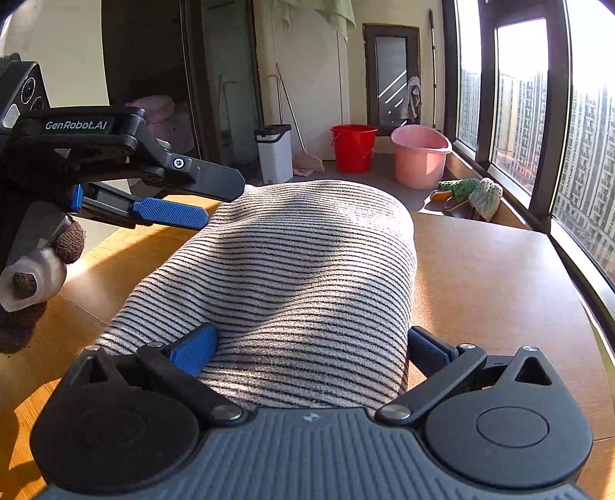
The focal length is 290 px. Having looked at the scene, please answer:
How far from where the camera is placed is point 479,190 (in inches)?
48.15

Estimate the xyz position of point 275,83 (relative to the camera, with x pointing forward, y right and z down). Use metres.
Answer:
(1.857, -0.275, -1.346)

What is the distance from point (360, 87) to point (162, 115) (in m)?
1.52

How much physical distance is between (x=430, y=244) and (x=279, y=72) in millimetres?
2080

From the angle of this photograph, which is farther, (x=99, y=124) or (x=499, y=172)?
(x=499, y=172)

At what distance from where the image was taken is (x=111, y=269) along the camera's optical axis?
27.9 cm

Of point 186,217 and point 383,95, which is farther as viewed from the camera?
point 383,95

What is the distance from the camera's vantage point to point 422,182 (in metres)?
1.70

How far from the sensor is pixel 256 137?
1.73m

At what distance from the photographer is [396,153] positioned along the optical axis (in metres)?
1.75

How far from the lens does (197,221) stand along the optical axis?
204 millimetres

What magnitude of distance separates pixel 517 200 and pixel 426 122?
1.31 meters

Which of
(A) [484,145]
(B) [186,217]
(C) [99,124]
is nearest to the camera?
(C) [99,124]

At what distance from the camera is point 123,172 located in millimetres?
116

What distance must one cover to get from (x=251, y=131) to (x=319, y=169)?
65.9cm

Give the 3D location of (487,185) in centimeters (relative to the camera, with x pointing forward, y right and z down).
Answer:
(117.9, 85.6, -37.5)

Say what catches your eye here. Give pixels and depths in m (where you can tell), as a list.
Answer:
- wooden table [499, 292]: 0.202 m
- folded grey-and-black striped knit garment [300, 292]

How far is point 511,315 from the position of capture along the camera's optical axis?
17.9cm
